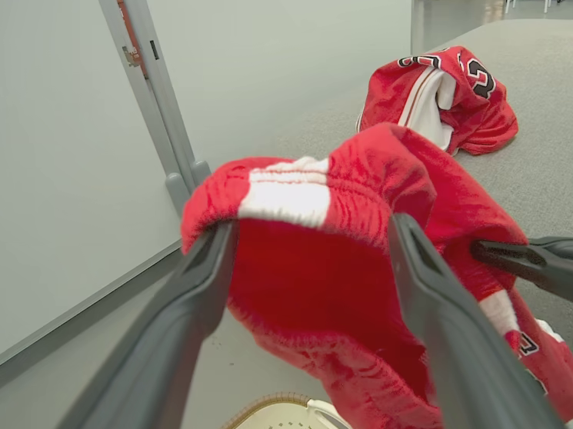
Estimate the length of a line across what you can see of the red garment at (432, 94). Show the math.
Physical span ≈ 18.7 cm
Endpoints: (370, 78), (514, 115)
Apparent span = sqrt((514 - 370)^2 + (115 - 78)^2) = 149 px
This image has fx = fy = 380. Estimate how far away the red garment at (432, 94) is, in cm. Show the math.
Depth = focal length * physical span / apparent span = 380 * 18.7 / 149 = 47.7 cm
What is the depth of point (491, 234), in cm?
16.7
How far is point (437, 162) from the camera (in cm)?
16.2
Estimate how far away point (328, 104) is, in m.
0.687
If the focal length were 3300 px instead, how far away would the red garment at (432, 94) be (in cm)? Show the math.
Depth = focal length * physical span / apparent span = 3300 * 18.7 / 149 = 414.2 cm
